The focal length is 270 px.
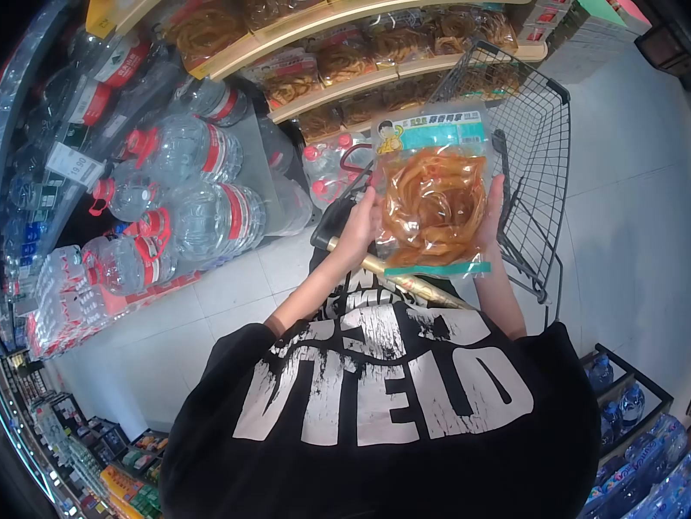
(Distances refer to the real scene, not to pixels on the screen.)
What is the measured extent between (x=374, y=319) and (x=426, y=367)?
0.350ft

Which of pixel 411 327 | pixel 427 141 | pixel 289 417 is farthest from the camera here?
pixel 427 141

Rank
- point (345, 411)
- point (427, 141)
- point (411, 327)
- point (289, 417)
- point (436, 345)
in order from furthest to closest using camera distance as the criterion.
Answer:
point (427, 141) > point (411, 327) > point (436, 345) > point (345, 411) > point (289, 417)

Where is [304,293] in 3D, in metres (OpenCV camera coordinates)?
(-0.060, 0.049, 0.381)

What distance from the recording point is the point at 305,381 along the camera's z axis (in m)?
0.221

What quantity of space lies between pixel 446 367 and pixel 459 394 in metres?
0.036

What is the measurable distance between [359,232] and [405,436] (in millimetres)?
266

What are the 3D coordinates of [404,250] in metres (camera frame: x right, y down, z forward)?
(0.090, -0.014, 0.403)

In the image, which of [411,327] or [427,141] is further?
[427,141]

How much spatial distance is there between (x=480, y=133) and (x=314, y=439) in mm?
394

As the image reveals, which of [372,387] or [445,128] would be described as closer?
[372,387]

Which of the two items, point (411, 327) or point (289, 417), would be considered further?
point (411, 327)

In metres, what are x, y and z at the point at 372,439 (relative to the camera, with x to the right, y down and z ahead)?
(0.020, 0.143, 0.177)

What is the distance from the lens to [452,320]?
12.75 inches

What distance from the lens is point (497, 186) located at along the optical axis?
0.982 feet

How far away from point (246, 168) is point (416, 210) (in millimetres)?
745

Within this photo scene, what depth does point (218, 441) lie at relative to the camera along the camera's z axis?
0.156 metres

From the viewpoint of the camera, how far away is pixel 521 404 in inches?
6.88

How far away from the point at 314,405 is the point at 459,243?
281 millimetres

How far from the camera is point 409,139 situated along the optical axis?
0.352 meters

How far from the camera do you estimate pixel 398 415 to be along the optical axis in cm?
20.3

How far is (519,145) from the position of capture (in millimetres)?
785

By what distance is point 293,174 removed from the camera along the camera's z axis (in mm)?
1328
